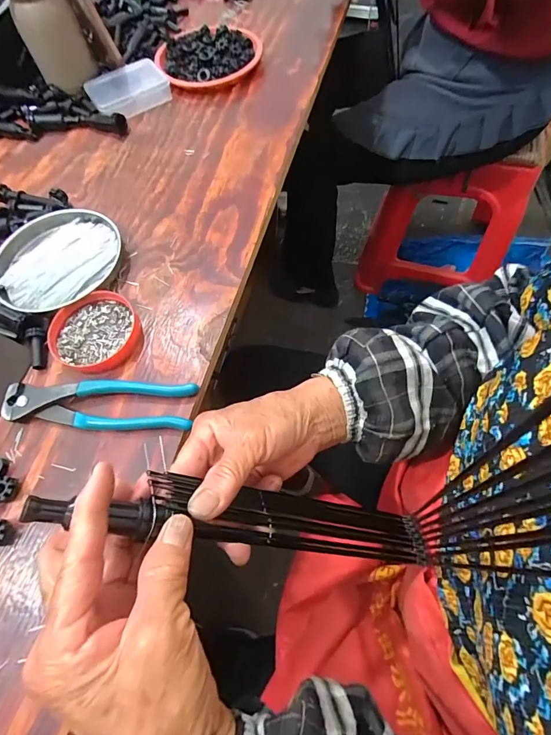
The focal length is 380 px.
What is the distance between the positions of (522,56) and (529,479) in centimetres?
70.8

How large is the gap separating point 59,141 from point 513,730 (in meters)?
0.702

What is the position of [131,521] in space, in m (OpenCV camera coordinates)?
(-0.082, 0.086, 0.220)

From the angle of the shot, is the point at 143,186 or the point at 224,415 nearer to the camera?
the point at 224,415

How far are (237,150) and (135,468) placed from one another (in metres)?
0.398

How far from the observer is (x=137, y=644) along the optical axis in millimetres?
172

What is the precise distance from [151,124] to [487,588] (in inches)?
24.30

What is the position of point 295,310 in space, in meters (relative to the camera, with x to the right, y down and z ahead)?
(0.069, -0.199, 1.287)

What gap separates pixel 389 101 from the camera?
2.431ft

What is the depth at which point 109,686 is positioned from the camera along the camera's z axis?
0.166 metres

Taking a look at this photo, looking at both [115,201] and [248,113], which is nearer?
[115,201]

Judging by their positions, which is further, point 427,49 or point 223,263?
point 427,49

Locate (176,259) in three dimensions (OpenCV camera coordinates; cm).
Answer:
(-10.5, -11.7, 40.1)

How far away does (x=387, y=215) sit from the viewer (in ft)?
4.076

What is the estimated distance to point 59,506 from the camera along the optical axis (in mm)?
204

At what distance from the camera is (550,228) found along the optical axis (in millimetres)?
1286

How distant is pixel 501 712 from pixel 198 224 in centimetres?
44.2

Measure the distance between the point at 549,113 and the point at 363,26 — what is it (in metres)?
1.951

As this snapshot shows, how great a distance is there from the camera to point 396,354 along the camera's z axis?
11.52 inches

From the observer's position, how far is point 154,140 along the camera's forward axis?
1.642ft

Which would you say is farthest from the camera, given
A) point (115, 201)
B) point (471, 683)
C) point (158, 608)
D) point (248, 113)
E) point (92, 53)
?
point (92, 53)

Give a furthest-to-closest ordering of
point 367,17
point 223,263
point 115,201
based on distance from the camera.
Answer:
1. point 367,17
2. point 115,201
3. point 223,263

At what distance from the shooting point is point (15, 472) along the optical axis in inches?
12.60
